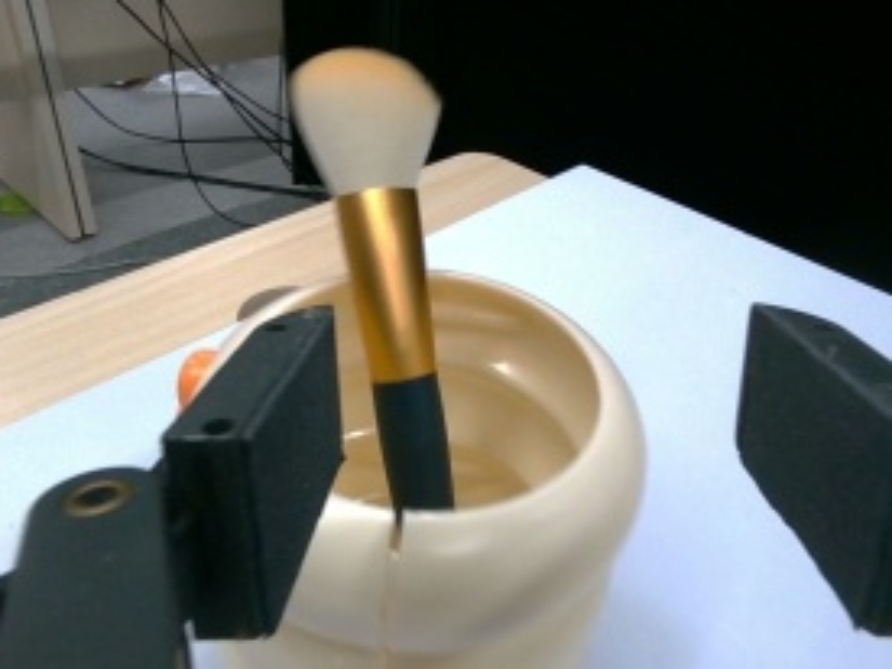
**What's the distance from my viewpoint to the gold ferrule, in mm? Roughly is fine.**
168 mm

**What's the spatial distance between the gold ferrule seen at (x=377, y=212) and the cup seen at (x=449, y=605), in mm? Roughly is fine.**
89 mm

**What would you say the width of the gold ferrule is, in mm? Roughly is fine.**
16 mm

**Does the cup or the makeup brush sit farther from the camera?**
The makeup brush

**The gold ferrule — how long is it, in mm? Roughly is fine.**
46 mm

